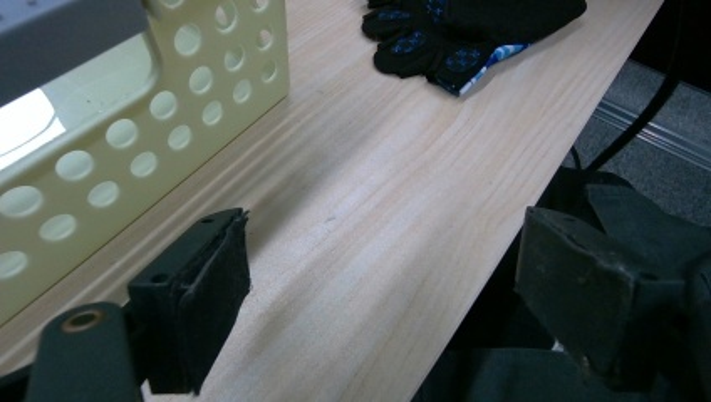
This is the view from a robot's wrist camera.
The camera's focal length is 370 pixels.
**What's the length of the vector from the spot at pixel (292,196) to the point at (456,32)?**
Approximately 0.123 m

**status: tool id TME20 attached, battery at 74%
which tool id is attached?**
TME20

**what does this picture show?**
a robot gripper's open jaws over a light wooden table, with a plastic basket and some dark gloves on it.

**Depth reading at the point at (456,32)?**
Approximately 0.186 m

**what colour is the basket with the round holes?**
it's a pale yellow or cream colour.

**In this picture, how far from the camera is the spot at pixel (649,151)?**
Approximately 1.276 m

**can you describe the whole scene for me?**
two dark gripper jaws are spread apart at the edges of the view, above a pale wood-grain table. a plastic basket with round holes stands at the upper left, and black fabric gloves with blue patterning lie near the top. past the table's edge on the right there's a black cable and a grey floor.

